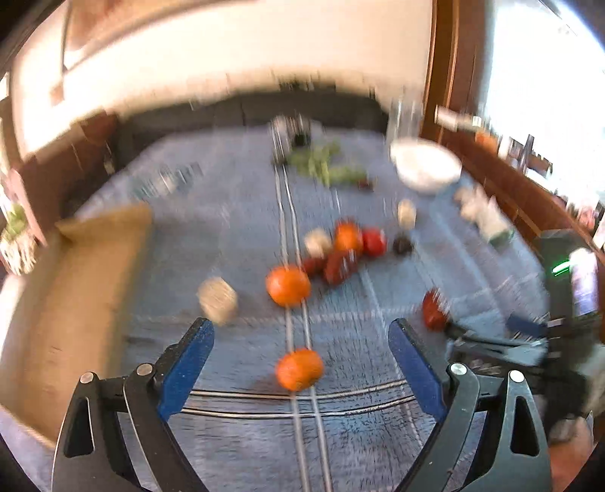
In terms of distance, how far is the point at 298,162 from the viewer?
43.2 cm

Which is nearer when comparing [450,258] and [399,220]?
[450,258]

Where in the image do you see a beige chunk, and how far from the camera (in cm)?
[218,300], 18.4 cm

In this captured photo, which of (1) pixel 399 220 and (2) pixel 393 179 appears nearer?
(1) pixel 399 220

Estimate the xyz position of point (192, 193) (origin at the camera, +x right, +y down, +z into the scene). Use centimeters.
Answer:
(-18.5, -10.3, 35.6)

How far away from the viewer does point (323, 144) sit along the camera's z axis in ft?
1.793

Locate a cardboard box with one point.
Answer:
[72,298]

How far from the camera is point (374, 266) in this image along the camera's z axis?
0.247 m

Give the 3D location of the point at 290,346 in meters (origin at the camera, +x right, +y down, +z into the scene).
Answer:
(-0.009, 0.073, 0.177)

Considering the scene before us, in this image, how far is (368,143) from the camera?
1.912 ft

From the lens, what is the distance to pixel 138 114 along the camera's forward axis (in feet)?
3.551

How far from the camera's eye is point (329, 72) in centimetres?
116.0

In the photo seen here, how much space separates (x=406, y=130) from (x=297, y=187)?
336mm

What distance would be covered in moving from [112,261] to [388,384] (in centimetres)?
33.2

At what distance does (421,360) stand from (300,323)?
131 millimetres

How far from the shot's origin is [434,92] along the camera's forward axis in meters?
0.926

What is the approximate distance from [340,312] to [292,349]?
0.056 meters

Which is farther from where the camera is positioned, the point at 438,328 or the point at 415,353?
the point at 438,328

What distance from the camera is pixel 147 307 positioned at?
190 mm
